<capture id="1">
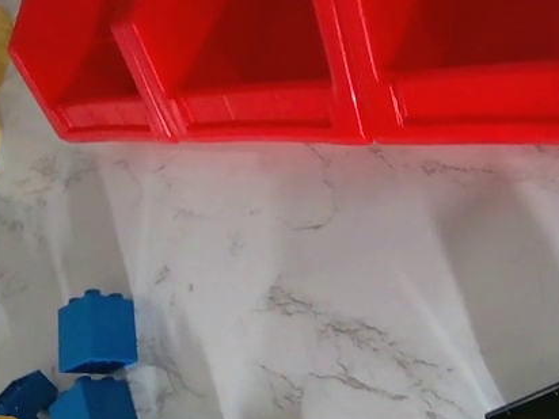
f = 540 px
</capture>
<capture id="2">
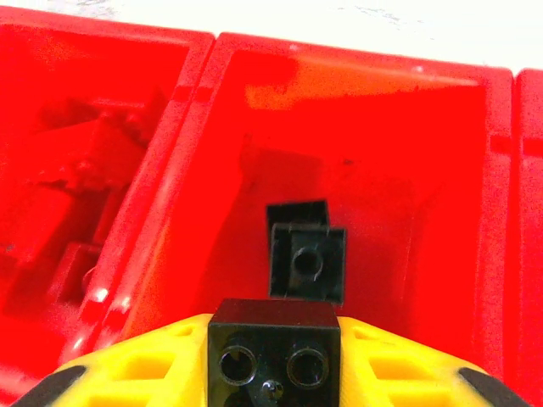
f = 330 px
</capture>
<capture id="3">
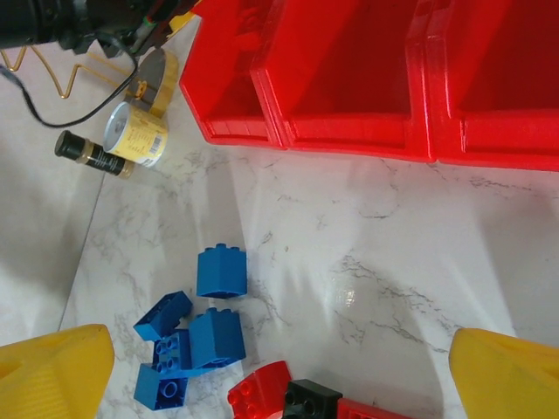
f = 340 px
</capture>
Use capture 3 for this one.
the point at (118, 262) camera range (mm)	499
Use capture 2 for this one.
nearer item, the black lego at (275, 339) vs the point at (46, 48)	black lego at (275, 339)
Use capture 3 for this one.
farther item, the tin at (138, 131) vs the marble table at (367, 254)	tin
